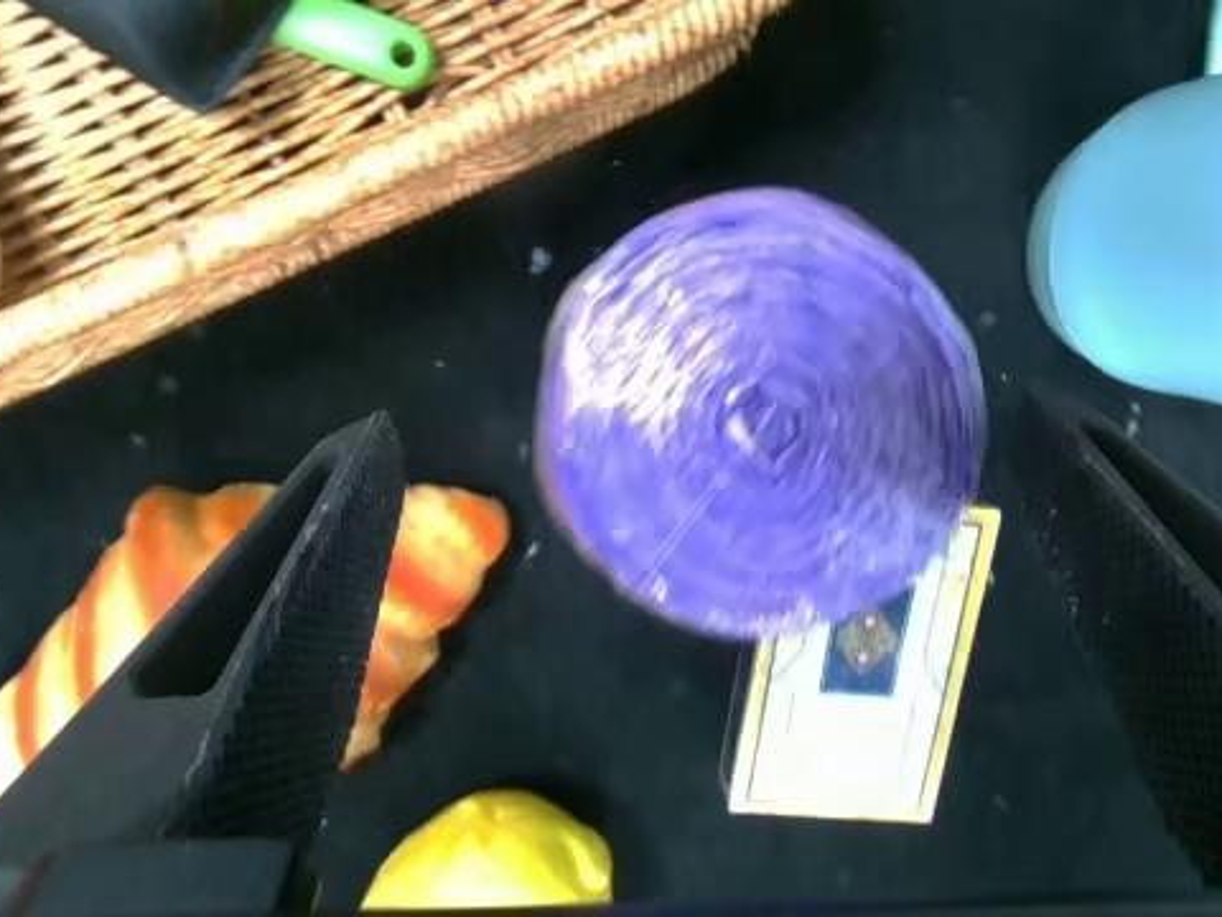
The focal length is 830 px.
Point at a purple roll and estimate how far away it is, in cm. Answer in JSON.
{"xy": [765, 424], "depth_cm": 11.0}
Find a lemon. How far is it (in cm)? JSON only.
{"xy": [497, 854], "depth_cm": 20.7}
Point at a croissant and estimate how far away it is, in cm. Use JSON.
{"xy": [182, 526], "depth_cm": 19.2}
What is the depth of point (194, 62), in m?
0.168
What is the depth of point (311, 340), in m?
0.216
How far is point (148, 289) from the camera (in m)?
0.146
